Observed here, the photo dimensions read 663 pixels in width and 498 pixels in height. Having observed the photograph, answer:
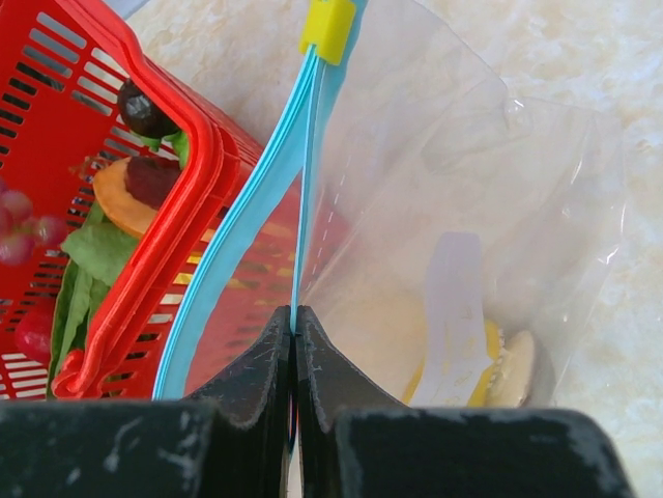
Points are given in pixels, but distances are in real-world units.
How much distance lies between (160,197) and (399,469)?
1.349 feet

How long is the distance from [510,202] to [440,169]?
6.2 centimetres

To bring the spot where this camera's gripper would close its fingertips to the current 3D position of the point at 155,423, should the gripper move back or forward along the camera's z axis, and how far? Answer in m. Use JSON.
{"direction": "back", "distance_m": 0.117}

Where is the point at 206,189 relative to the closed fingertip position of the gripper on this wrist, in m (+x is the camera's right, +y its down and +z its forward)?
(-0.044, -0.048, 0.051)

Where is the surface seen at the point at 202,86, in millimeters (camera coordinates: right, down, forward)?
(-164, -206, 560)

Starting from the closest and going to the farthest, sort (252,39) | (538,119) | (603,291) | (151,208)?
(603,291)
(538,119)
(151,208)
(252,39)

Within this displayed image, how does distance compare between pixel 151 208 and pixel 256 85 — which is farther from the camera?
pixel 256 85

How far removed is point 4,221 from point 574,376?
376 mm

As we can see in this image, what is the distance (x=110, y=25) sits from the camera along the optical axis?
0.787ft

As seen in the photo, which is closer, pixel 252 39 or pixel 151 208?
pixel 151 208

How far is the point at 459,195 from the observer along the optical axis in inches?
14.81

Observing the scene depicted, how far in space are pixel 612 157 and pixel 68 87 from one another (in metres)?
0.464

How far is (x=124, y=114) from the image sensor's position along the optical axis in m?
0.424

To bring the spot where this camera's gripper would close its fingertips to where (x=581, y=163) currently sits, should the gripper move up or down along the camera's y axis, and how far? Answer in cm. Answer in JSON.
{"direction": "up", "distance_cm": 8.5}

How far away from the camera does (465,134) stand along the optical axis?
379mm

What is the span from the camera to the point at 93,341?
0.703 feet

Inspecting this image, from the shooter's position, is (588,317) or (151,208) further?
(151,208)

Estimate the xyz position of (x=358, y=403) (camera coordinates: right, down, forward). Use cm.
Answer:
(0.4, 2.6, 7.5)

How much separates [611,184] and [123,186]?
40.9cm

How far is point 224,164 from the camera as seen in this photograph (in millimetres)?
205

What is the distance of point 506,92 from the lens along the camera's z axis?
37.2 centimetres

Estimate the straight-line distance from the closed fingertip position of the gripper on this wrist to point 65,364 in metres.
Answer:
0.149

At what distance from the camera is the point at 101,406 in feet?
0.106

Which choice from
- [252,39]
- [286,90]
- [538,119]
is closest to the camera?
[538,119]

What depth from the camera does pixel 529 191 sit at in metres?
0.354

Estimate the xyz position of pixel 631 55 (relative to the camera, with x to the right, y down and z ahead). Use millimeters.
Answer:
(216, -140, 333)

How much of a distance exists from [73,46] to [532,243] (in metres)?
0.426
